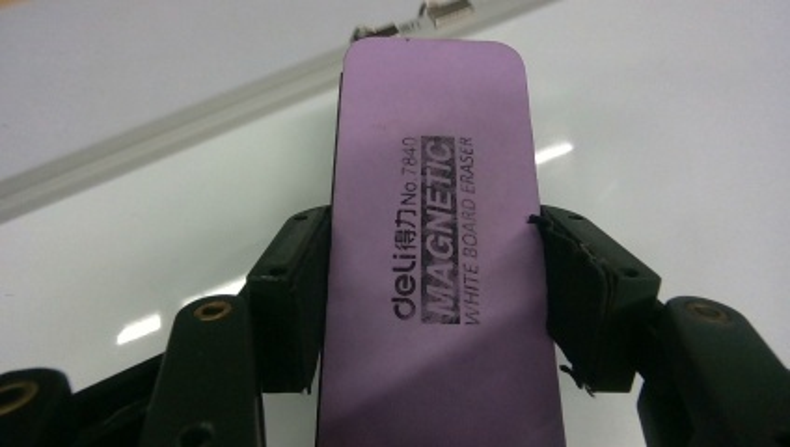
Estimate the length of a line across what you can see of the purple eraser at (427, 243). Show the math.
Real size ≈ 4.5 cm
Opposite edges: (332, 243), (541, 243)
Size in pixels = 541 - 332 = 209 px
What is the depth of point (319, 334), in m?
0.08
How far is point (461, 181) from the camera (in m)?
0.09
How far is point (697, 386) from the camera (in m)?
0.05
